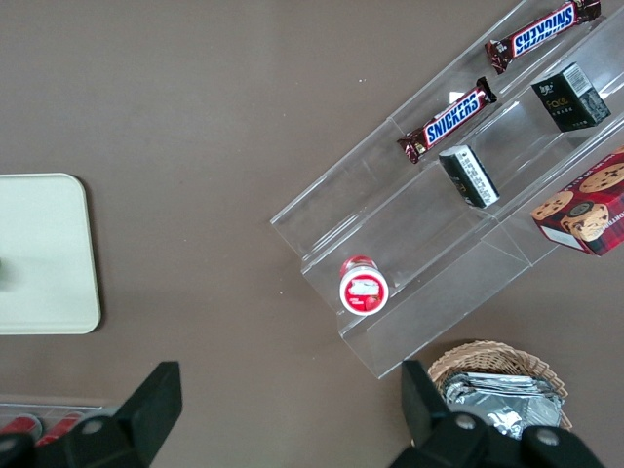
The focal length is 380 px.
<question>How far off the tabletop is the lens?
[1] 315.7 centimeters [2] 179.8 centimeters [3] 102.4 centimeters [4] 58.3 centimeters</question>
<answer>4</answer>
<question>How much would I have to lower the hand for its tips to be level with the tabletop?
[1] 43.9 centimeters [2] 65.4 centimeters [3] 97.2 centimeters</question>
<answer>1</answer>
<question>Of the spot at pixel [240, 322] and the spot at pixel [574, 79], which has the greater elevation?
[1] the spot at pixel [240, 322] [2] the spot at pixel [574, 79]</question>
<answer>2</answer>
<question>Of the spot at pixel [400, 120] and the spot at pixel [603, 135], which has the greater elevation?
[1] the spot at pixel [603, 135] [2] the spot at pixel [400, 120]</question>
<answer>1</answer>
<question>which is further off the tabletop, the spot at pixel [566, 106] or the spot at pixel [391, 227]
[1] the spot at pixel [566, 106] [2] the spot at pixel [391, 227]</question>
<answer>1</answer>
